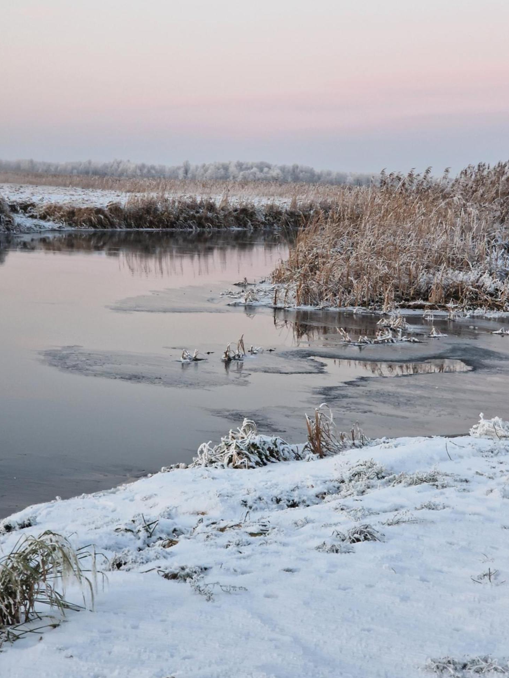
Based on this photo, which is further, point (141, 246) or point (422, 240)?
point (141, 246)

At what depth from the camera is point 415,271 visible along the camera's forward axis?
48.6ft

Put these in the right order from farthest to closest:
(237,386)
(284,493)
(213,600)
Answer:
(237,386) → (284,493) → (213,600)

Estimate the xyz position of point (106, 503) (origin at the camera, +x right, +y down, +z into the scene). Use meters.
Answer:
(-0.96, 1.07, 4.56)

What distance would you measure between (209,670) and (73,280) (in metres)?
15.0

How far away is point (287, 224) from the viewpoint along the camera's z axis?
35.5 meters

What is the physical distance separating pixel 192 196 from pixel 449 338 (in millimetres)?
25396

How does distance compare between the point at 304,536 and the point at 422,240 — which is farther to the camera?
the point at 422,240

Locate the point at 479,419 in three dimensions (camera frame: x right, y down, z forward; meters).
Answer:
(2.30, 0.82, 7.19)

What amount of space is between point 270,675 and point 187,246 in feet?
76.8

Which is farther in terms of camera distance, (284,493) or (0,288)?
(0,288)

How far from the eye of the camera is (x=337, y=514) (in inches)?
161

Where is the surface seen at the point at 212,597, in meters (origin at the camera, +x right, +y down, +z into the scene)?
(-0.18, 1.11, 3.00)

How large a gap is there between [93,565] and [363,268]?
12014mm

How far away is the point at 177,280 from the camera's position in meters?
17.4

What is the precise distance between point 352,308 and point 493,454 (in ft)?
29.0

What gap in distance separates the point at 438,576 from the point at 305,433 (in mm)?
3392

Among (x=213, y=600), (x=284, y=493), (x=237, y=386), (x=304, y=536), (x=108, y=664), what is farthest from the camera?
(x=237, y=386)

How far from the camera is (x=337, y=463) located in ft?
16.8

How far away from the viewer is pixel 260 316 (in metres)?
13.3

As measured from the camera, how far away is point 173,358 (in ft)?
31.2

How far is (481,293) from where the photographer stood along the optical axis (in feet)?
47.9

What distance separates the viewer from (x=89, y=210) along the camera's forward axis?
30.0m
